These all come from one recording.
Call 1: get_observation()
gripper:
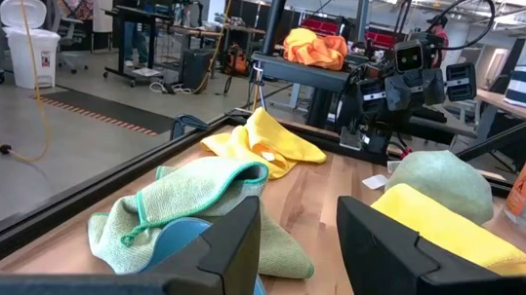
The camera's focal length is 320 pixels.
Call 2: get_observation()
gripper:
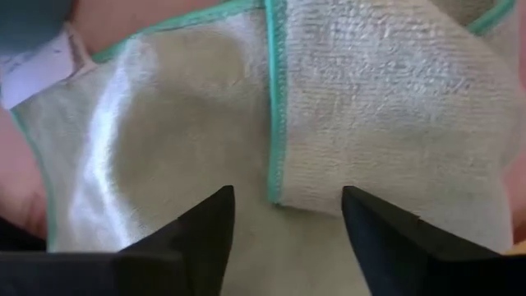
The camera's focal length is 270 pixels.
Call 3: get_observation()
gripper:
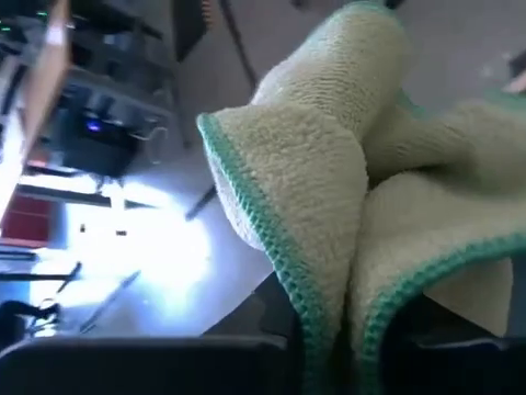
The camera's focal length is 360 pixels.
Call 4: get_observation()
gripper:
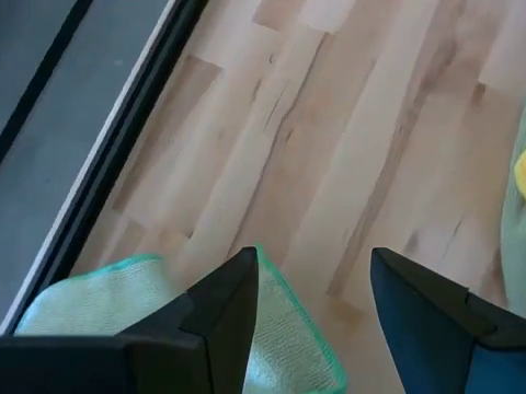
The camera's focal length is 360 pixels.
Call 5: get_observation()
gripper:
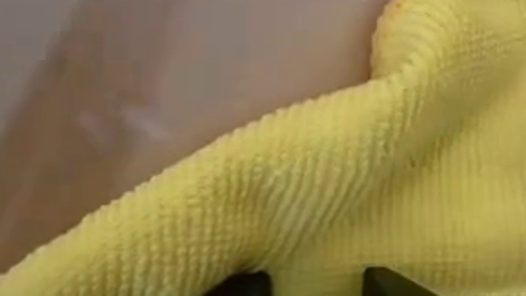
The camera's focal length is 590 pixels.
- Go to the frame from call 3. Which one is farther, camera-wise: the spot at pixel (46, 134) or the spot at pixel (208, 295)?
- The spot at pixel (46, 134)
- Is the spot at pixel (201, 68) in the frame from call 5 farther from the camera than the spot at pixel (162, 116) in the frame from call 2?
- No
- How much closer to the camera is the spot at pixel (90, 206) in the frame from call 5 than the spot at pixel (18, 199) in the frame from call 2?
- 0.11 metres
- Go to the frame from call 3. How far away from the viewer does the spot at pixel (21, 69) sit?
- 3.01 metres
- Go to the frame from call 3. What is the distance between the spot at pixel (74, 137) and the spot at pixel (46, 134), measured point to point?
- 0.43 metres
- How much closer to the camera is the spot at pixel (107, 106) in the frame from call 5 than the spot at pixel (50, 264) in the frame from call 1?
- 0.22 metres
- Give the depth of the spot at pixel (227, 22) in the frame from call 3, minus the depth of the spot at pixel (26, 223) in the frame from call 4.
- 1.18 metres
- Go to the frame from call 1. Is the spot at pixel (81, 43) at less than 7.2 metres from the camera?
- Yes
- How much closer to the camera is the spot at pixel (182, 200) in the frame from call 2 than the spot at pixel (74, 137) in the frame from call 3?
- 3.17 metres
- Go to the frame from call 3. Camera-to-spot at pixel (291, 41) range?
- 2.03 metres
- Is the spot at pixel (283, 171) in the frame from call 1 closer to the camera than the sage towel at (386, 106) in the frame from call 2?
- No
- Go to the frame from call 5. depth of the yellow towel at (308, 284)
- 0.10 metres
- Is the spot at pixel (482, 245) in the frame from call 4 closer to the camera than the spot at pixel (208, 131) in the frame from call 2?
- No
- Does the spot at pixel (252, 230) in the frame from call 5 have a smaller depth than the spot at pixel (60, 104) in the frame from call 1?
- Yes
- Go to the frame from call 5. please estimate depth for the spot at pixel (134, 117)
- 0.08 metres
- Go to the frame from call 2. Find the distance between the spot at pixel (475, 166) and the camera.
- 0.10 metres
